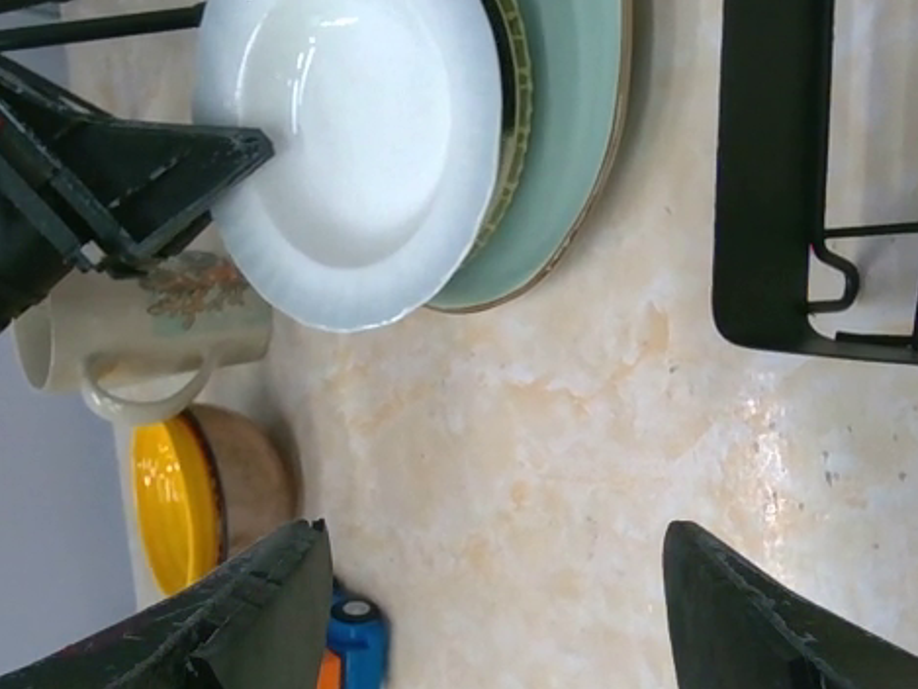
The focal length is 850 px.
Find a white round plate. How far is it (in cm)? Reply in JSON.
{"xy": [349, 63], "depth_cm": 38.5}
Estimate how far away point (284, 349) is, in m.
0.559
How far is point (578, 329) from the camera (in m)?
0.365
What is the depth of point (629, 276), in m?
0.342
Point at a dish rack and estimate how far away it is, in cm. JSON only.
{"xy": [774, 239], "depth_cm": 24.1}
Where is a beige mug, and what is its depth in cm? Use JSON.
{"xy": [136, 331], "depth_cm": 50.2}
